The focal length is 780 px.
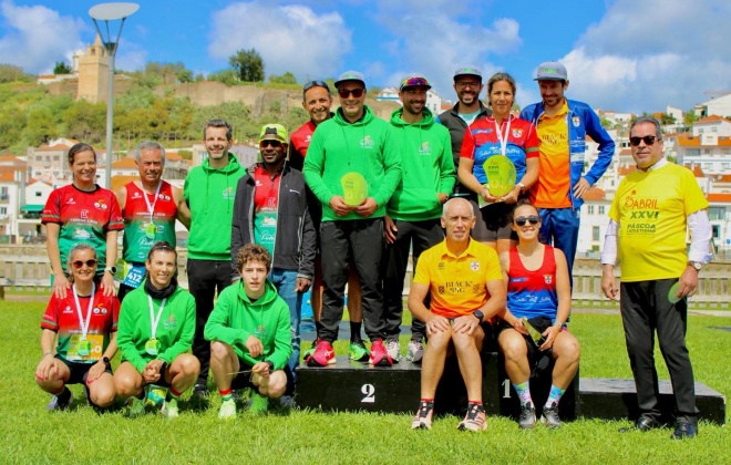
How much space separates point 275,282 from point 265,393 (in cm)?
89

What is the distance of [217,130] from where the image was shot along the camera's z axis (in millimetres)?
6242

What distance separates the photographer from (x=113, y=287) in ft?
19.0

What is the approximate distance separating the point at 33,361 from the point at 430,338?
15.5 ft

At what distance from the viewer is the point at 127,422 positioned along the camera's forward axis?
17.0 ft

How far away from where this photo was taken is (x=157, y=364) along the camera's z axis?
5309 millimetres

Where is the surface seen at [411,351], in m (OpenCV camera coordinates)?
(0.35, 0.90, 5.89)

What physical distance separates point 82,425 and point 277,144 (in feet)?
7.90

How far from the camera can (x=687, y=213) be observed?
17.1 ft

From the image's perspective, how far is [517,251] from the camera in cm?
557

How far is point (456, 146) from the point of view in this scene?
6.23 m

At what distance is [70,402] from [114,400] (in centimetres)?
35

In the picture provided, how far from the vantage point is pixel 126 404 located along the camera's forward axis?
5602mm

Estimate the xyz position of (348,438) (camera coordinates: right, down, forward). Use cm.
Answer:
(-11, 129, 486)

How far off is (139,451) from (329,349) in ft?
5.56

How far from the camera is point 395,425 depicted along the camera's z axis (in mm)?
5176

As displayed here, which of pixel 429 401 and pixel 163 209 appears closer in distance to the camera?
pixel 429 401

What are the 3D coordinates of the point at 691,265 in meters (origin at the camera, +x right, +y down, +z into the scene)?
(2.14, 0.21, 5.10)

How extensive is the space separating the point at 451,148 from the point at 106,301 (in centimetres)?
284

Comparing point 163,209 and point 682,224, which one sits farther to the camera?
point 163,209
